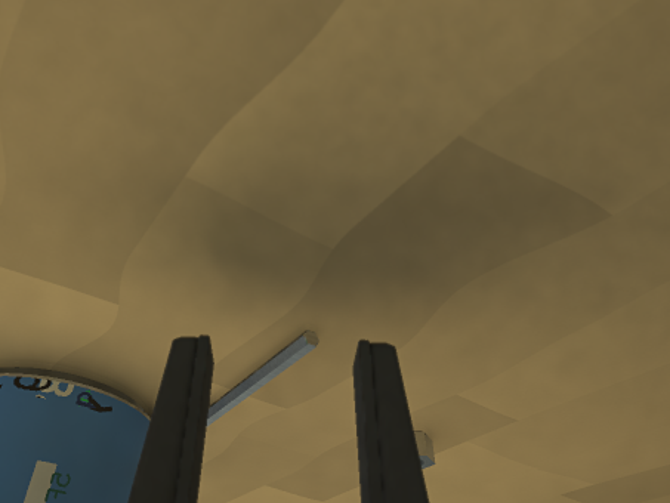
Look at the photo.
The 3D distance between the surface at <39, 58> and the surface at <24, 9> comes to 9 mm.
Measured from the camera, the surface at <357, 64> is 89 mm away.
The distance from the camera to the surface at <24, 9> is 79 mm.
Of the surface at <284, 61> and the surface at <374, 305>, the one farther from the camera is the surface at <374, 305>.
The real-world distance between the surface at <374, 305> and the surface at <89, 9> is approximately 95 mm.
